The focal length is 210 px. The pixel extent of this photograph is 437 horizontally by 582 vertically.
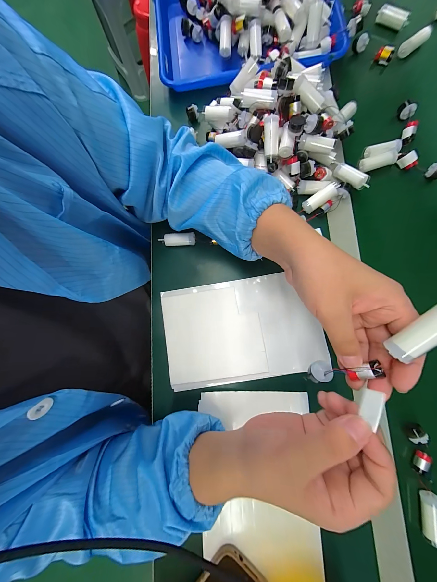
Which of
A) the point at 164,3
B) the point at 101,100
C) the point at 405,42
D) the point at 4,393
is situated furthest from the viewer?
the point at 164,3

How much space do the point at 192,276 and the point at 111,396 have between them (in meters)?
0.209

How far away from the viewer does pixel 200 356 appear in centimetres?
31.8

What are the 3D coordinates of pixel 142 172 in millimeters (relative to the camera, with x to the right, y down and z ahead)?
(-86, -134, 234)

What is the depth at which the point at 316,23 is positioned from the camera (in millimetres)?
358

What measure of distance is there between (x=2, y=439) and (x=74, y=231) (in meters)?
0.178

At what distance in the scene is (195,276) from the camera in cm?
34.0

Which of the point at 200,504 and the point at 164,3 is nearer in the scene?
the point at 200,504

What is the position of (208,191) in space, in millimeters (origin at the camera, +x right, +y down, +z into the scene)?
(-12, -117, 242)

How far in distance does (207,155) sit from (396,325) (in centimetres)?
27.0

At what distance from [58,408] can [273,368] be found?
26.2 centimetres

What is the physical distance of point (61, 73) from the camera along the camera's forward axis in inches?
6.51

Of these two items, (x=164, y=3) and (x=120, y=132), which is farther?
(x=164, y=3)

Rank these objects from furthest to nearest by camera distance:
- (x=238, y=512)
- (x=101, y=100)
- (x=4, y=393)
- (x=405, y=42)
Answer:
(x=405, y=42)
(x=238, y=512)
(x=101, y=100)
(x=4, y=393)

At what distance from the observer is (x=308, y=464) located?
0.510 feet

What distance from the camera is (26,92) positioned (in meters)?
0.141

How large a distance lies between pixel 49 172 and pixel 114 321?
17.6 centimetres

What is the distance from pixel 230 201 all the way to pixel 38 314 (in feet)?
0.699

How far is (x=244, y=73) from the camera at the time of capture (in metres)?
0.338

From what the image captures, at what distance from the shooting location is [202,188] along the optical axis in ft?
0.807

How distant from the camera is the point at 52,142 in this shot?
0.162 m

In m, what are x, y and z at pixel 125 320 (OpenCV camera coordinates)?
(-0.135, 0.043, 0.300)

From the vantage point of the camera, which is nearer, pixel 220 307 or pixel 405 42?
pixel 220 307
